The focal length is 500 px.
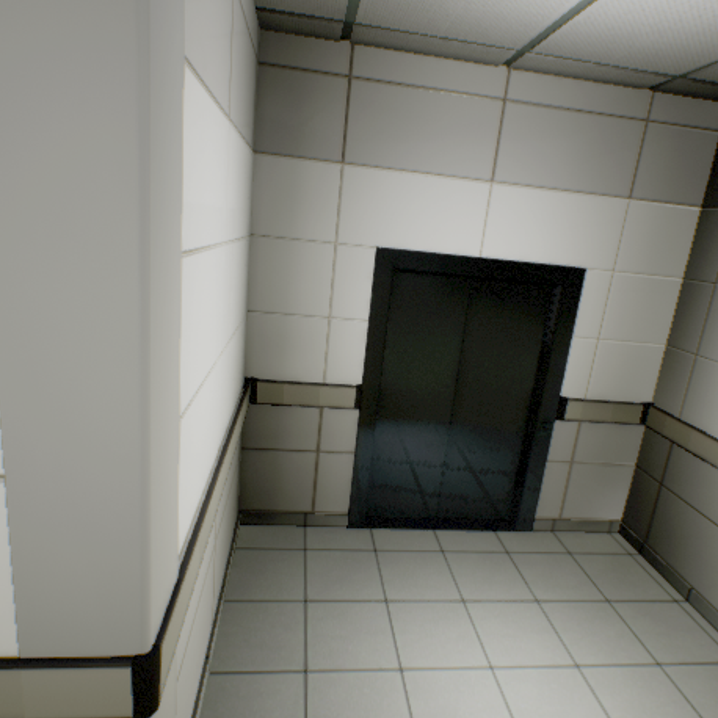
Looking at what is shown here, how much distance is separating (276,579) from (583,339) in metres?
2.72

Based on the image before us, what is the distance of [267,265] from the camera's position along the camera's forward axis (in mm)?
3309

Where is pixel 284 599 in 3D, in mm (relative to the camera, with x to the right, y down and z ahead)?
(-450, 1461, 3066)

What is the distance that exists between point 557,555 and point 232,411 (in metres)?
2.65

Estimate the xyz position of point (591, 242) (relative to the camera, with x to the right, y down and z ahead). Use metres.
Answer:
(1.64, -0.82, 3.50)

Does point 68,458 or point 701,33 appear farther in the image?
point 701,33

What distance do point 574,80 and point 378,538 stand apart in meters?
3.42

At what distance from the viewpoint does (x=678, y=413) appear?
3598 millimetres

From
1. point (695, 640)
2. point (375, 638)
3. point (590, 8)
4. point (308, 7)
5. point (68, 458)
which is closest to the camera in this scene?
point (68, 458)

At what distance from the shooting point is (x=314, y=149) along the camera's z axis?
315 centimetres

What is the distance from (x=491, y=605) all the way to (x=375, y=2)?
11.4ft

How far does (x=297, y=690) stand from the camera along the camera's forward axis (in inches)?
97.7

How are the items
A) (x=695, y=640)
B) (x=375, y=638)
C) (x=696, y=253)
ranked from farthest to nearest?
(x=696, y=253), (x=695, y=640), (x=375, y=638)

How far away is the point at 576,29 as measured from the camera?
97.2 inches

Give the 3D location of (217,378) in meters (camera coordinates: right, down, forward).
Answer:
(-0.63, 0.09, 2.25)

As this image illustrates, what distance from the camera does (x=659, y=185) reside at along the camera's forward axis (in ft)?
11.3

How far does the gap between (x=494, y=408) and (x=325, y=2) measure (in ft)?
9.32

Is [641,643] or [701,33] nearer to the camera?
[701,33]

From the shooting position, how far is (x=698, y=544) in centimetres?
335

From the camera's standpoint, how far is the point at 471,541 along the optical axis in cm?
383

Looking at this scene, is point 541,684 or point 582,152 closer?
point 541,684

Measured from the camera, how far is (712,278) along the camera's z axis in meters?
3.37

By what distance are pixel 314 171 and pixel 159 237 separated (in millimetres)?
2307
